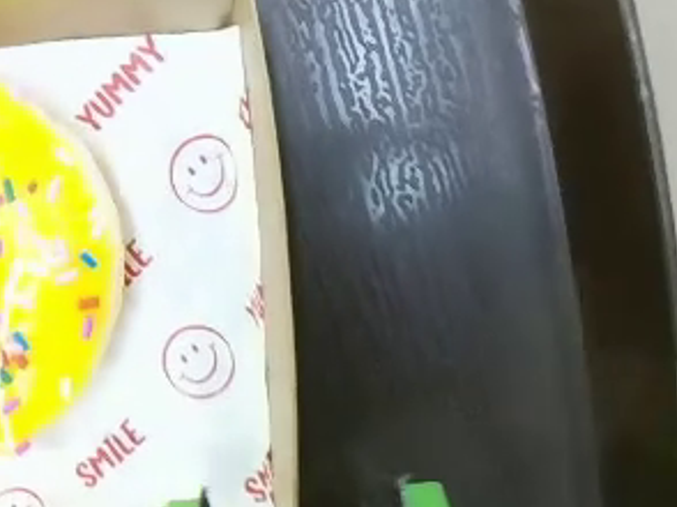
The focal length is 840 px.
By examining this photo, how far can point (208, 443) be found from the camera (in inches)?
7.51

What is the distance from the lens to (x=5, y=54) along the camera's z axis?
186mm

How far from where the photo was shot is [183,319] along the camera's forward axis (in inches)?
7.49

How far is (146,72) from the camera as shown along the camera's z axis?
19.0 centimetres

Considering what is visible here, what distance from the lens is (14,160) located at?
0.166m

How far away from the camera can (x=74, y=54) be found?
188mm
